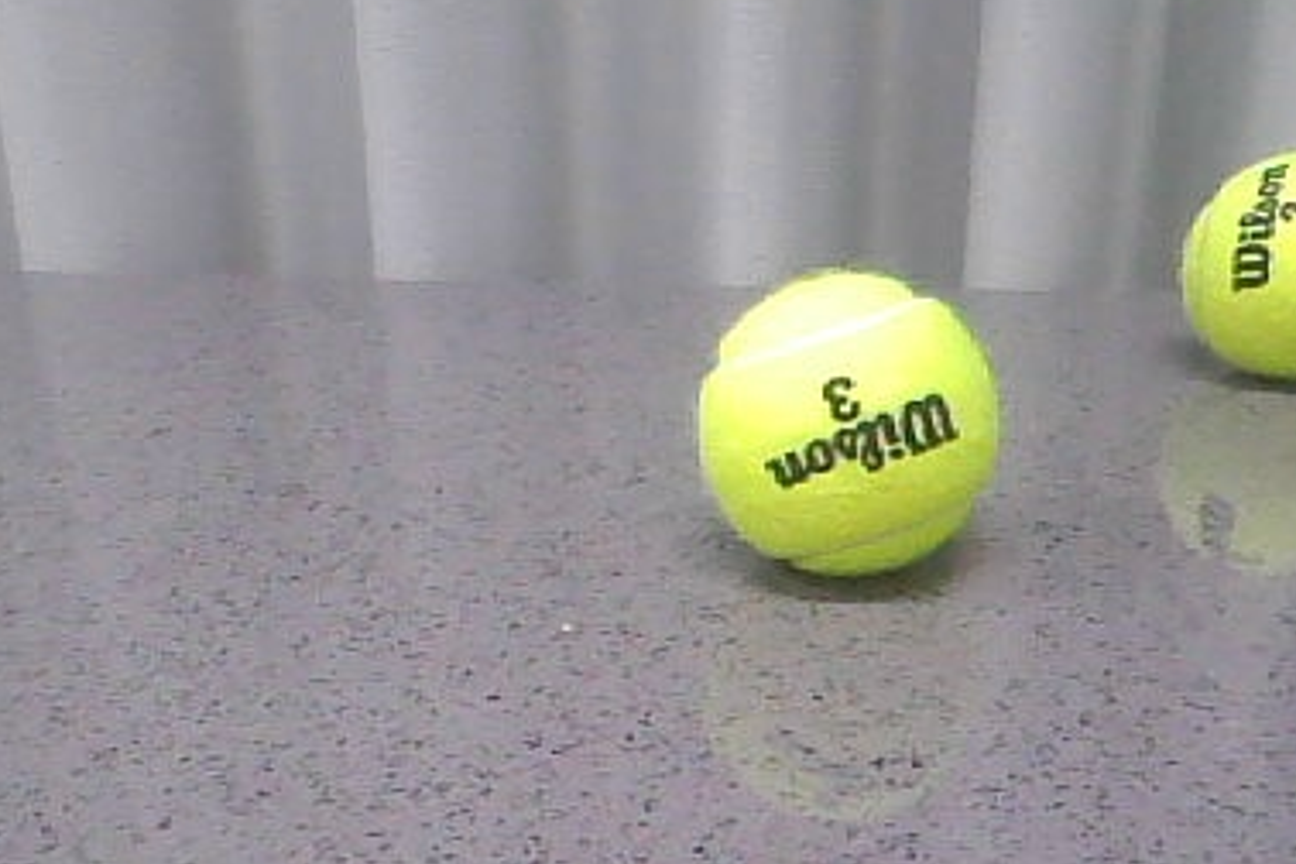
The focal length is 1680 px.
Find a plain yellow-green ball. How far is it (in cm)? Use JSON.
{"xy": [848, 396], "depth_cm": 35.2}
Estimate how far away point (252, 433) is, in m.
0.490
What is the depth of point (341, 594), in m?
0.381
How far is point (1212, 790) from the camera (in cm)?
29.8
